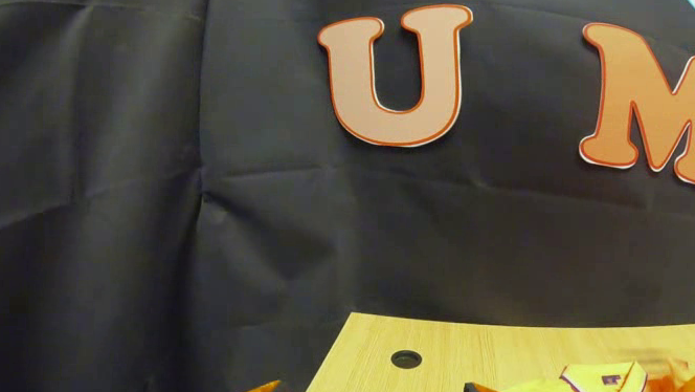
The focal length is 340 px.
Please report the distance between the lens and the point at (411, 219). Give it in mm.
Around 650 mm
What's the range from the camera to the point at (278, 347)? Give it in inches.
Around 27.6 in
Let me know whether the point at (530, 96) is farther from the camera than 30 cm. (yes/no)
Yes
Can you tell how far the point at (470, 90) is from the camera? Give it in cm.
Around 54.4 cm
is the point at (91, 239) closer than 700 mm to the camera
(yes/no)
Yes
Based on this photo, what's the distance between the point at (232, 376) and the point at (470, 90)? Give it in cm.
Around 88.4 cm
